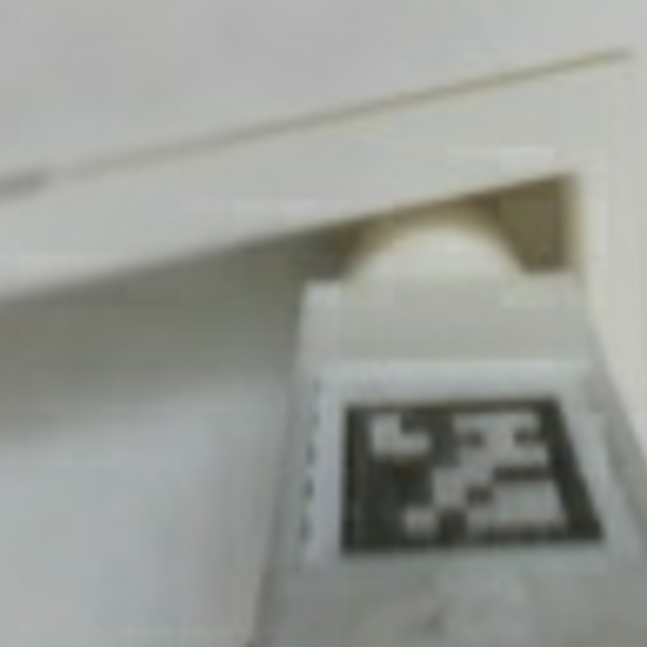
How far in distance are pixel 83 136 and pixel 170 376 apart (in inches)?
1.24

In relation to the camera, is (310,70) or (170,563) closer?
(310,70)

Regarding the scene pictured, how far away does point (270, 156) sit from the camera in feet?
0.39

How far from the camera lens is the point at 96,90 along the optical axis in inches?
4.70

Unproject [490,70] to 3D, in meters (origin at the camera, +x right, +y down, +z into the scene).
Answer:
(0.019, -0.016, 0.116)

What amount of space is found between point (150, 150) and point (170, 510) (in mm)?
39

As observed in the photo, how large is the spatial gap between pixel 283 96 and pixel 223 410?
3.7cm

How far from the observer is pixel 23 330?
0.15 metres

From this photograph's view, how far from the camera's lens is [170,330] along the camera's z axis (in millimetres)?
146

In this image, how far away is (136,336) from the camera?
0.15 meters

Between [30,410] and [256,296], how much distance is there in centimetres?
3.2

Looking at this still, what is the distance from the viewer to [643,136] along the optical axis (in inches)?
4.58

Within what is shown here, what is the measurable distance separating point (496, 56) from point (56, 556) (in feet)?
0.24

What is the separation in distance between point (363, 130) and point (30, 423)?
0.06m

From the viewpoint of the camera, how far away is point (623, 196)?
117mm

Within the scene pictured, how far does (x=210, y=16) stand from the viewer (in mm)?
118

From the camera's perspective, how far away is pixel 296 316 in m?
0.14

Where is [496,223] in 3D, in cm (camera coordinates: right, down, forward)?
(2.0, -0.7, 12.2)

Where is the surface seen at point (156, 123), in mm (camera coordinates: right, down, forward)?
(-19, -13, 119)
